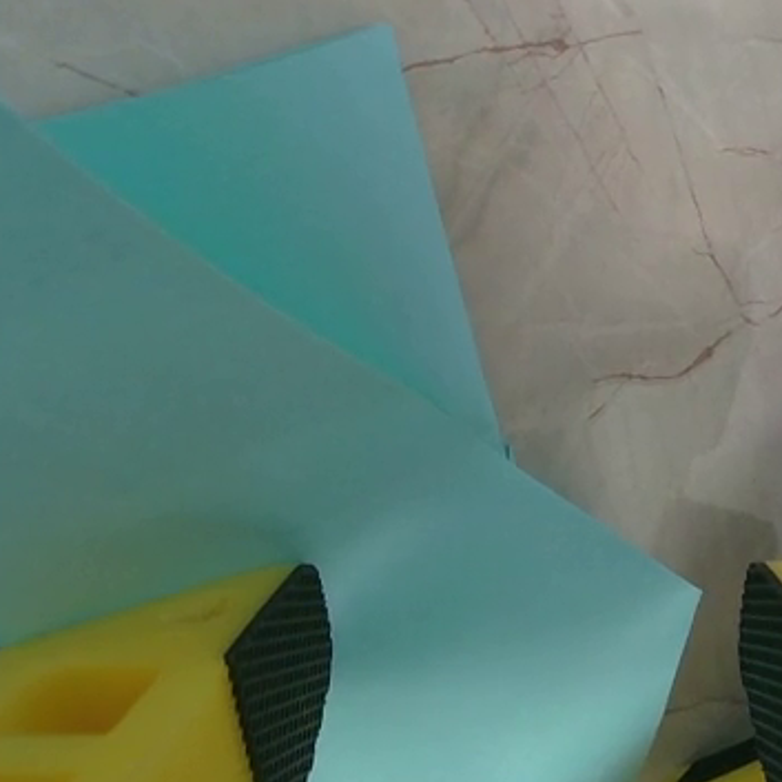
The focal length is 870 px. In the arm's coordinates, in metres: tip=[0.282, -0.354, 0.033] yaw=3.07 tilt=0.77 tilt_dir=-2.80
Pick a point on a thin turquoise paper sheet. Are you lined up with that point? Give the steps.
Thin turquoise paper sheet: at (74, 417)
Spot straight below the gripper: (442, 555)
Gap right in the picture ≈ -0.038 m
Gap up in the picture ≈ 0.026 m
Picture right, in the arm's axes = (cos(yaw), sin(yaw)) = (cos(3.07), sin(3.07)) = (-0.997, 0.072)
Picture up, in the arm's axes = (-sin(yaw), cos(yaw)) = (-0.072, -0.997)
Move = gap right × picture right + gap up × picture up = -0.038 × (-0.997, 0.072) + 0.026 × (-0.072, -0.997) = (0.036, -0.029) m
Goal = tip + move = (0.282, -0.354) + (0.036, -0.029) = (0.318, -0.383) m
Length of the move = √(0.036² + (-0.029)²) = 0.046 m
Lined up (within 0.02 m)? 0.046 ≥ 0.02, so no
